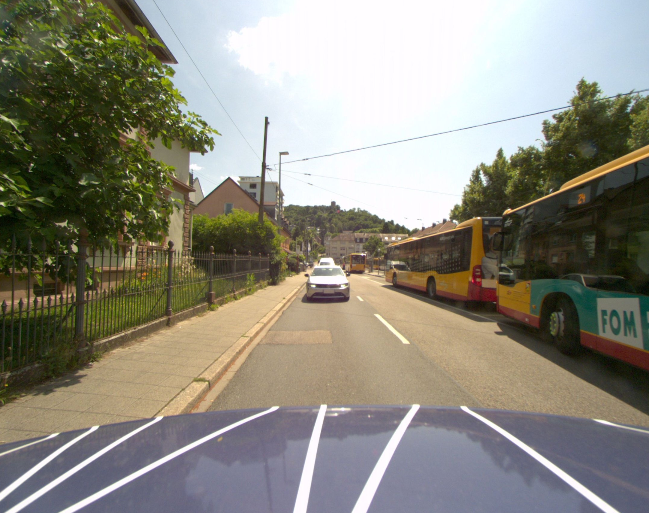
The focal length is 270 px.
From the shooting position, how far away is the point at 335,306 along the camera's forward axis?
32.9ft

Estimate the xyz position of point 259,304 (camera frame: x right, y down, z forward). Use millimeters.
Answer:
(-2362, 1736, 9795)

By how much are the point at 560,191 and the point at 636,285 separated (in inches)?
71.1

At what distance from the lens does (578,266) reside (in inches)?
177

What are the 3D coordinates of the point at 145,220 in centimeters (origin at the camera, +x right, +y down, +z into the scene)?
(-235, -47, 360)

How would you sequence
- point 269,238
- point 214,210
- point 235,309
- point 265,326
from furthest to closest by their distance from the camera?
point 214,210, point 269,238, point 235,309, point 265,326

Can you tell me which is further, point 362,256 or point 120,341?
point 362,256

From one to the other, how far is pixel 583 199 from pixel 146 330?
7.47 metres

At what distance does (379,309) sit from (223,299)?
4933 millimetres

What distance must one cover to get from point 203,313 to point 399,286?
1256 centimetres

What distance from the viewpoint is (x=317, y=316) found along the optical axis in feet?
25.1

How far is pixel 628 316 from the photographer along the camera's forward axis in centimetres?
329

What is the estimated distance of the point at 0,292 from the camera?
17.4 feet

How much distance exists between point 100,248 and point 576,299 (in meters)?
7.55

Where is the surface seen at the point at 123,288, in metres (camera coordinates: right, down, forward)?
(-5.96, 0.97, 8.05)

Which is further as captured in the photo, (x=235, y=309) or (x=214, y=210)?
(x=214, y=210)

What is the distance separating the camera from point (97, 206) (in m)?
3.29

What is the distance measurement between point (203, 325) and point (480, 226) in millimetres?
8217

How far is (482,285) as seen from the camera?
27.3 ft

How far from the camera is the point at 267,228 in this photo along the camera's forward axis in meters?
16.5

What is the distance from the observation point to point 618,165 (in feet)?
12.6

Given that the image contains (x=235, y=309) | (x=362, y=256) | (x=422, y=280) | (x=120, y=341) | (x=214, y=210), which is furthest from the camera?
(x=362, y=256)

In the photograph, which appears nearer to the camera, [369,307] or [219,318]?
[219,318]
